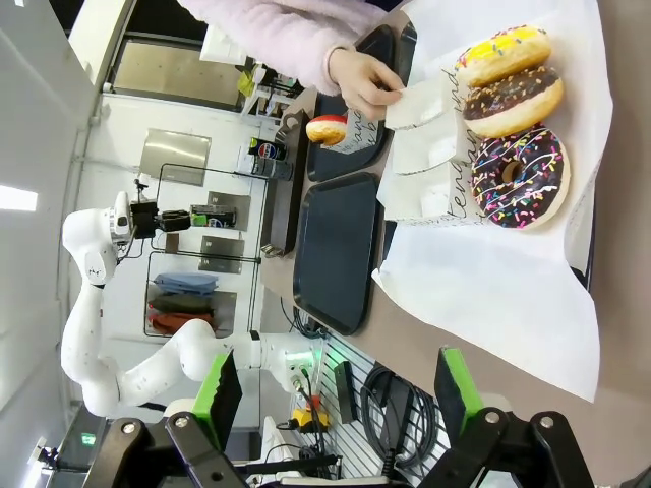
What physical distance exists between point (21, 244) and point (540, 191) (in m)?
3.011

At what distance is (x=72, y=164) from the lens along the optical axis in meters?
2.777

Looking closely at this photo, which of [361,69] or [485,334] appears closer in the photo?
[485,334]

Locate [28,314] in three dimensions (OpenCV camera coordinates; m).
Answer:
(-2.318, 0.471, 2.284)

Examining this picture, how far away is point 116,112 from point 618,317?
3927 millimetres

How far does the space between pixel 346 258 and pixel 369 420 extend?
0.346 metres

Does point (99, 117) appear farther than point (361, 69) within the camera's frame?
Yes

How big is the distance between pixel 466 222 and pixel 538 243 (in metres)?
0.079

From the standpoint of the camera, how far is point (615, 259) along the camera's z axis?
209 millimetres

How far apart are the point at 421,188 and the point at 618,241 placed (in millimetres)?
193

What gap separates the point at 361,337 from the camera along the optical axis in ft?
1.784

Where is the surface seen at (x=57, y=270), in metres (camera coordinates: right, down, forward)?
(-2.370, 0.139, 2.767)

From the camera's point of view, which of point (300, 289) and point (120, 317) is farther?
point (120, 317)

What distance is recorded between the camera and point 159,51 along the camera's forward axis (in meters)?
3.146

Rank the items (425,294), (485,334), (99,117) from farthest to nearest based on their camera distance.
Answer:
(99,117), (425,294), (485,334)

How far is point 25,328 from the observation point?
2.230 m

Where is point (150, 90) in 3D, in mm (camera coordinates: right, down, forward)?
(-1695, -1641, 3187)

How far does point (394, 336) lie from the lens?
1.524ft

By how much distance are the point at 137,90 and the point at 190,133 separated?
2.465ft

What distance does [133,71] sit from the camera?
10.205 feet

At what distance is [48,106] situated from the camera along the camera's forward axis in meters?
2.076

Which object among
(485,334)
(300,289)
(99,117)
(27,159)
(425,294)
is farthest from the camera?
(99,117)

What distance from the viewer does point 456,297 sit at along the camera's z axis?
0.352 metres
